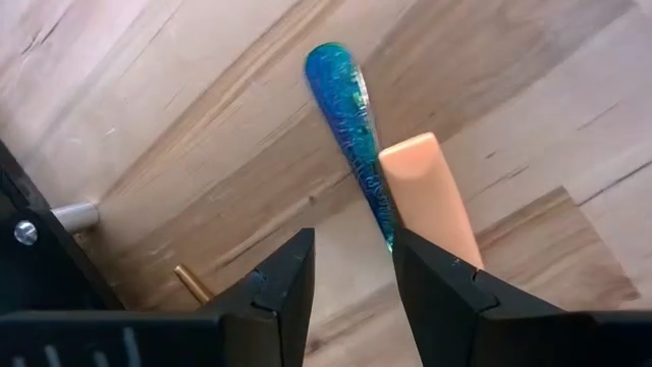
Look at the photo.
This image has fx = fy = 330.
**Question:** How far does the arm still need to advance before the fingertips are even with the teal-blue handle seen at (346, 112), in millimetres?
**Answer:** 19 mm.

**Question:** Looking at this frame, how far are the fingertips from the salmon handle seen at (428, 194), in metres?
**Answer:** 0.028 m.

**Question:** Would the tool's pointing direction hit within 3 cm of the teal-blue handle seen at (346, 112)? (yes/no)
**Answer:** No.

